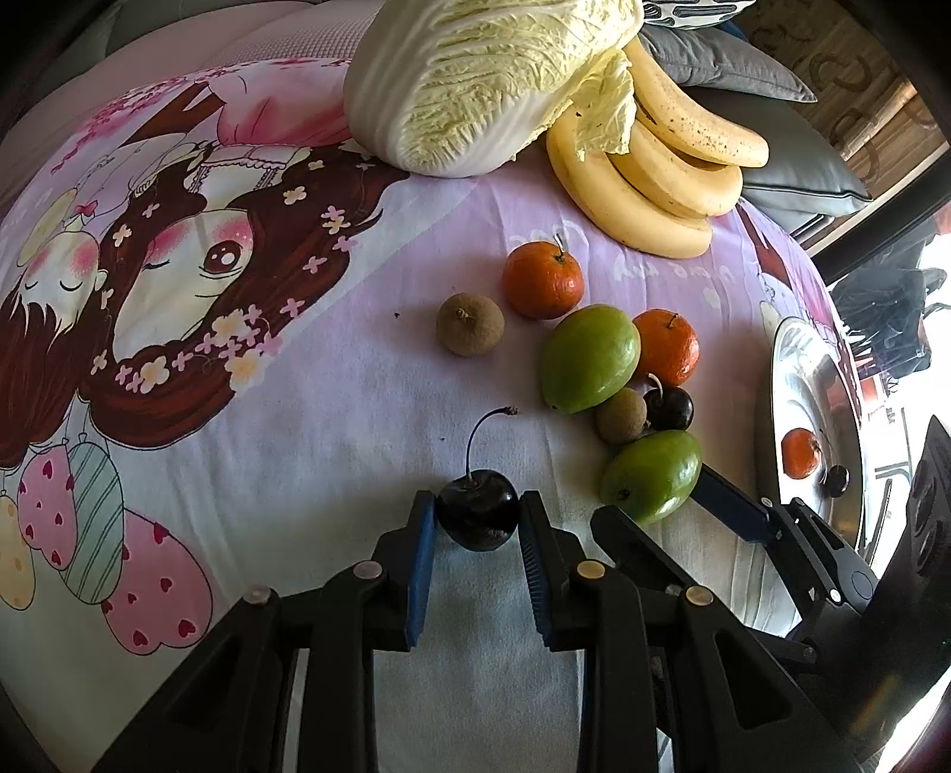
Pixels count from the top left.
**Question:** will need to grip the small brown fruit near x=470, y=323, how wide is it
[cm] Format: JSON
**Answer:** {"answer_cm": 2.7}

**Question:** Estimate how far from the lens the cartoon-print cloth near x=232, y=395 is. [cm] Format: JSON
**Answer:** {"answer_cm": 12.2}

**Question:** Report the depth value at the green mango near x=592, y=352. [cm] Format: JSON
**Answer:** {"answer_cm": 13.6}

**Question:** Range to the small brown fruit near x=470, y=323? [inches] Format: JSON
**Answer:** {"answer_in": 5.4}

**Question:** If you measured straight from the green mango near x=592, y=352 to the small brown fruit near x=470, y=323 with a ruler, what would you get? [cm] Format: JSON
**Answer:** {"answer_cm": 4.9}

